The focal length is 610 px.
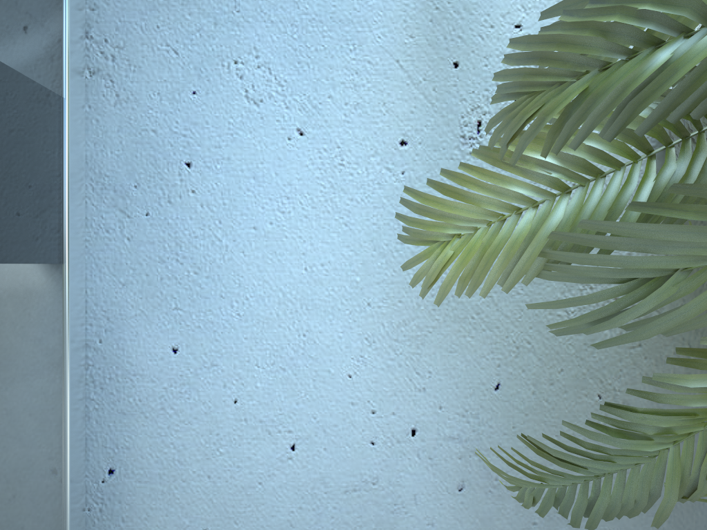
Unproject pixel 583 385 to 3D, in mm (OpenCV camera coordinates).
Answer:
(368, 193, 979)

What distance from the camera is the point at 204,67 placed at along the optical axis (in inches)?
38.6

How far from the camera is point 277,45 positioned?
98cm

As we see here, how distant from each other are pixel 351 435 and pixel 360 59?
0.60 meters

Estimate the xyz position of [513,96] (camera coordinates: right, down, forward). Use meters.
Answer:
(0.13, -0.14, 0.50)

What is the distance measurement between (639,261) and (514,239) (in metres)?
0.12

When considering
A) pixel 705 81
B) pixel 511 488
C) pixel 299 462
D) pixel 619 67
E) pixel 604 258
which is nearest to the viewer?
pixel 705 81

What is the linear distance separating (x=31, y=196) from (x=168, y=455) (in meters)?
0.45

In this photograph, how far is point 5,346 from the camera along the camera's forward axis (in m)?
0.76

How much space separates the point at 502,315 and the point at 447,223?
1.31ft

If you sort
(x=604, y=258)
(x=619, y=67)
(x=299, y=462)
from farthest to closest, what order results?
(x=299, y=462) > (x=604, y=258) > (x=619, y=67)

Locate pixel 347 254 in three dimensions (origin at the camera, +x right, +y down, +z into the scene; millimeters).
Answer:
(-9, -16, 979)

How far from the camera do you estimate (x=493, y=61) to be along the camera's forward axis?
0.98 m

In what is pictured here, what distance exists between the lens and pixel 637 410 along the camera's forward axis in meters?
0.57

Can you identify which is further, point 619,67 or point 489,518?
point 489,518

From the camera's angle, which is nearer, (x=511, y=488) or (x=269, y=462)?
(x=511, y=488)

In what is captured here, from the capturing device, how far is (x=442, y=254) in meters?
0.64

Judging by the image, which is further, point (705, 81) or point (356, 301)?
point (356, 301)

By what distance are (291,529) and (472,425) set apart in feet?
1.10

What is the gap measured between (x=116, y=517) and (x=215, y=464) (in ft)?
0.59

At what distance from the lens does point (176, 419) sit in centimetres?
98

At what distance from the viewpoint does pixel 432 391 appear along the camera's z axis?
0.98 metres

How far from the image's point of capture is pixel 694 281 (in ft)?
1.56
